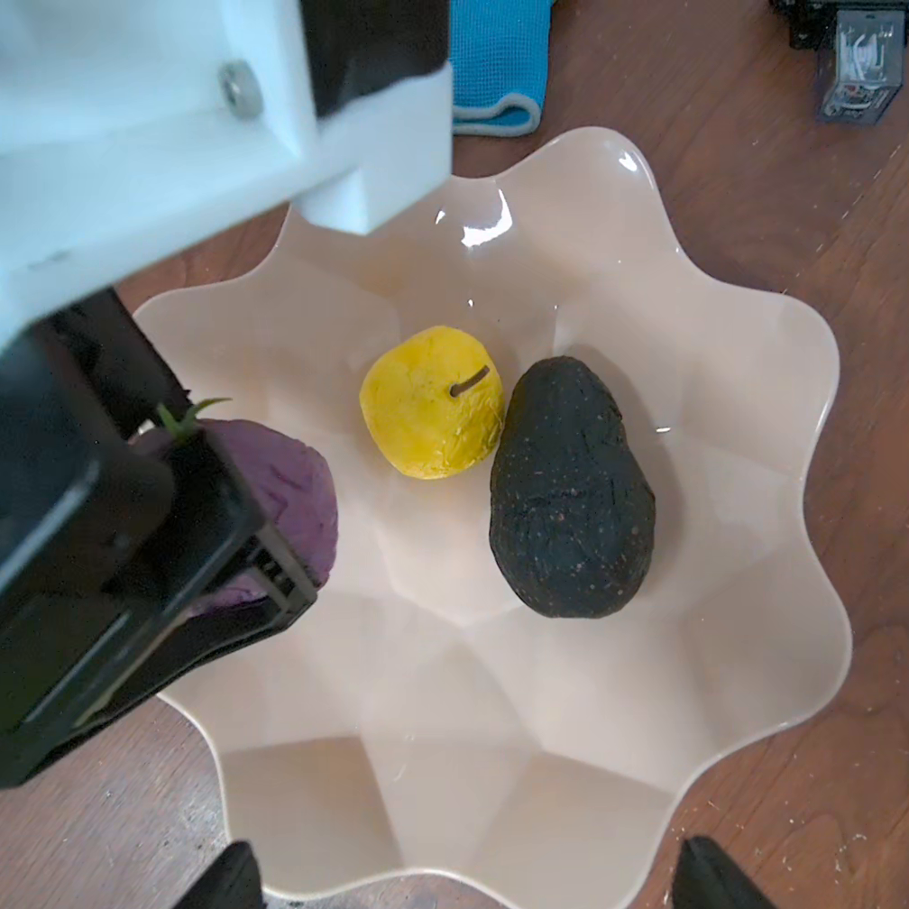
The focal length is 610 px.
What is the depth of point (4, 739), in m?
0.095
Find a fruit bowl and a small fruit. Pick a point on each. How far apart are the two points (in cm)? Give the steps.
Fruit bowl: pixel (452, 734), depth ≈ 22.3 cm
Small fruit: pixel (434, 389), depth ≈ 22.2 cm
Gap in the image plane ≈ 11.8 cm
Depth gap = 22.3 - 22.2 = 0.1 cm
Distance = √(gap in the image plane² + depth gap²) = √(11.8² + 0.1²) = 11.8 cm
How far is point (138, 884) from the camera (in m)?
0.253
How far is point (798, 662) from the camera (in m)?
0.181
